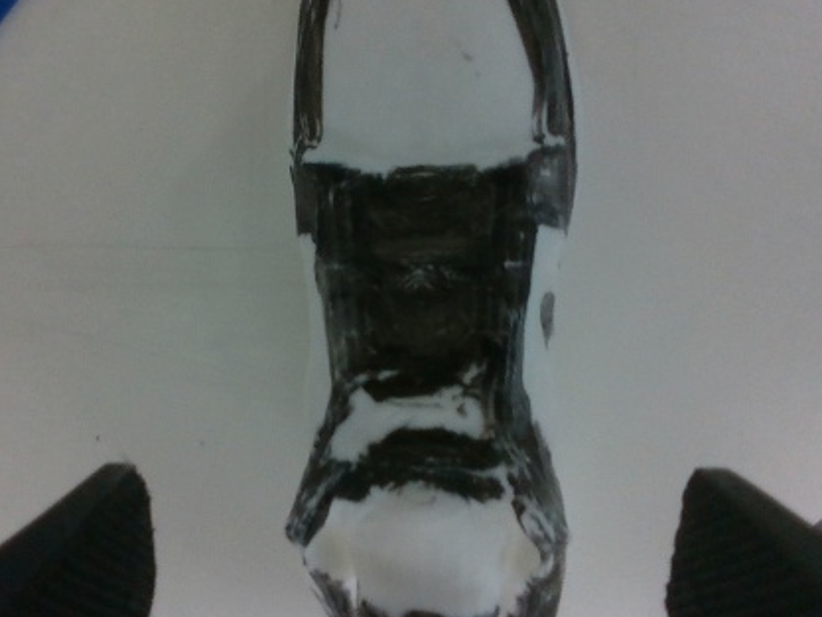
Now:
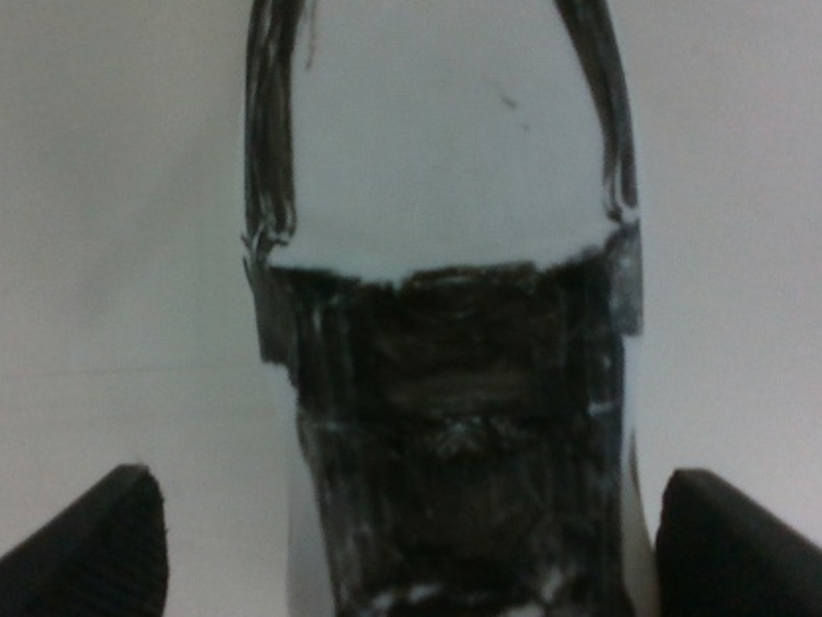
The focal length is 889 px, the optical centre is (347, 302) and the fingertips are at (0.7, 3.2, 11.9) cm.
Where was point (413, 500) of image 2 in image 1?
[386, 317]
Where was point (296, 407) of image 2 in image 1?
[315, 256]
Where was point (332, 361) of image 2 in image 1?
[339, 224]
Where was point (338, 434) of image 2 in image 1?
[339, 272]
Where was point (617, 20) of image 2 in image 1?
[564, 9]
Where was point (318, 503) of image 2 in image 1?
[325, 318]
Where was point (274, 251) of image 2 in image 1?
[307, 152]
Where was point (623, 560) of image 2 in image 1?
[522, 365]
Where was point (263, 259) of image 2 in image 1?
[300, 159]
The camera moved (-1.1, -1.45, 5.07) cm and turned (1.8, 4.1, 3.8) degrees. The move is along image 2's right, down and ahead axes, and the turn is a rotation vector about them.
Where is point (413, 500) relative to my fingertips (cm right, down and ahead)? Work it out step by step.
Same point in image 1: (386, 317)
Lens distortion: small
With the camera's turn undone = (386, 317) rotated by (-1.8, -4.1, -3.8) degrees = (324, 344)
Parallax in y = 344 − 500 = -156 px
Pixels from centre = 344 − 302 = 42 px
Depth = (focal length × move down − pixels from centre × move ahead) ÷ parallax = (889 × (-1.45) − 42 × 5.07) ÷ (-156) = (-1289.05 − 212.94) ÷ (-156) = -1501.99 ÷ (-156) = 9.6 cm
Right of the camera = (x − centre x) × depth ÷ focal length = (413 − 347) × 9.6 ÷ 889 = 0.7 cm
Down from the camera = (y − centre y) × depth ÷ focal length = (500 − 302) × 9.6 ÷ 889 = 2.1 cm
From the fingertips = (right, down, depth) − fingertips = (0.7, 2.1, 9.6) − (0.7, 3.2, 11.9) = (0.0, -1.1, -2.3) cm
Between the fingers? maybe
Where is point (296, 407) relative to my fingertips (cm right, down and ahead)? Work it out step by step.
Same point in image 1: (315, 256)
Lens distortion: small
With the camera's turn undone = (315, 256) rotated by (-1.8, -4.1, -3.8) degrees = (249, 288)
Parallax in y = 288 − 407 = -119 px
Pixels from centre = 288 − 302 = -14 px
Depth = (focal length × move down − pixels from centre × move ahead) ÷ parallax = (889 × (-1.45) − (-14) × 5.07) ÷ (-119) = (-1289.05 − (-70.98)) ÷ (-119) = -1218.07 ÷ (-119) = 10.2 cm
Right of the camera = (x − centre x) × depth ÷ focal length = (296 − 347) × 10.2 ÷ 889 = -0.6 cm
Down from the camera = (y − centre y) × depth ÷ focal length = (407 − 302) × 10.2 ÷ 889 = 1.2 cm
From the fingertips = (right, down, depth) − fingertips = (-0.6, 1.2, 10.2) − (0.7, 3.2, 11.9) = (-1.3, -2.0, -1.7) cm
Between the fingers? no
